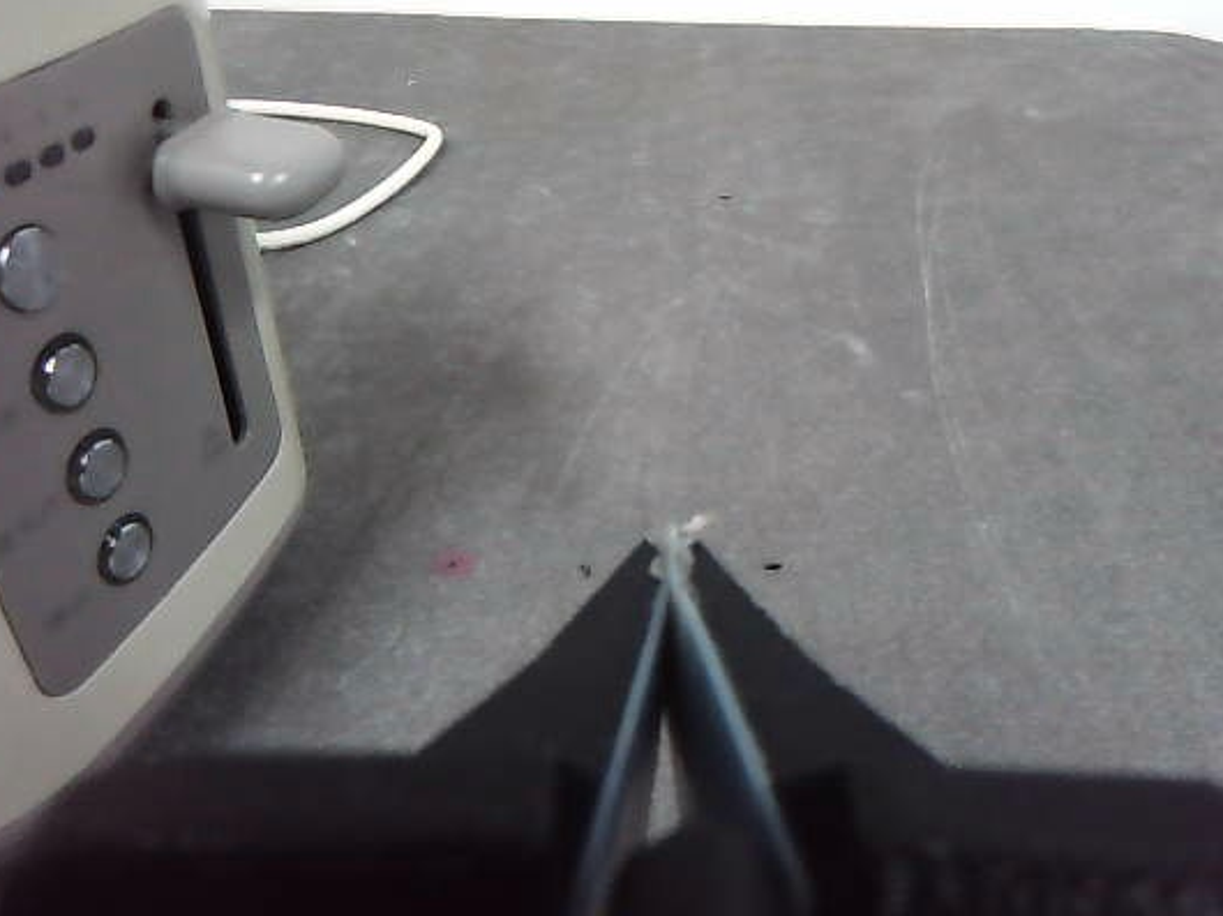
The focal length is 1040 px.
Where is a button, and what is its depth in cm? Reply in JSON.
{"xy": [65, 372], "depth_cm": 18.1}
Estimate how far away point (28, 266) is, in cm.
16.9
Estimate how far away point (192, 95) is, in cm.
20.2
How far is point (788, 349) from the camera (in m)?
0.38
